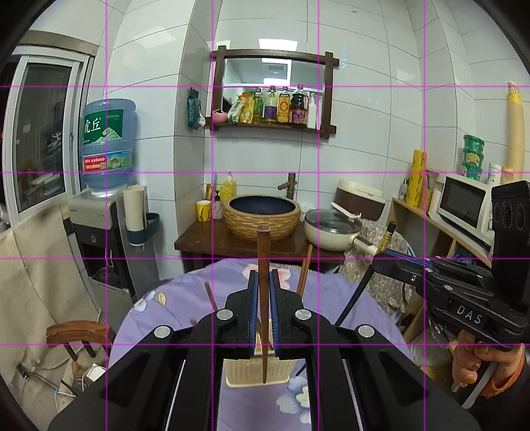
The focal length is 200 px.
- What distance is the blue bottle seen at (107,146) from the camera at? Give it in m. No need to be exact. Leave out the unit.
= 0.58
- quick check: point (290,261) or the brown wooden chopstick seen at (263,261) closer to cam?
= brown wooden chopstick seen at (263,261)
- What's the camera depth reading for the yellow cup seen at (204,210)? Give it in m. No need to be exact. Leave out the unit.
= 1.12
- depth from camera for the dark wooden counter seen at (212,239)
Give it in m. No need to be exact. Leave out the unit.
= 0.95
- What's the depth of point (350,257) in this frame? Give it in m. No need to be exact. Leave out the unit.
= 0.88
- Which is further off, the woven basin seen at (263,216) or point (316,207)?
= point (316,207)
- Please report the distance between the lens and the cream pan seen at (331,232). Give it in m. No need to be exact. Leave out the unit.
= 0.83
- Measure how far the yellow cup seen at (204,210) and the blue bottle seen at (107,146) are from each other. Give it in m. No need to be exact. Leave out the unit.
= 0.65
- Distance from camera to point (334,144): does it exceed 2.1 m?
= no
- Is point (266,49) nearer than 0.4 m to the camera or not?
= no
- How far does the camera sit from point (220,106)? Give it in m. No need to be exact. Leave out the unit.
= 1.06
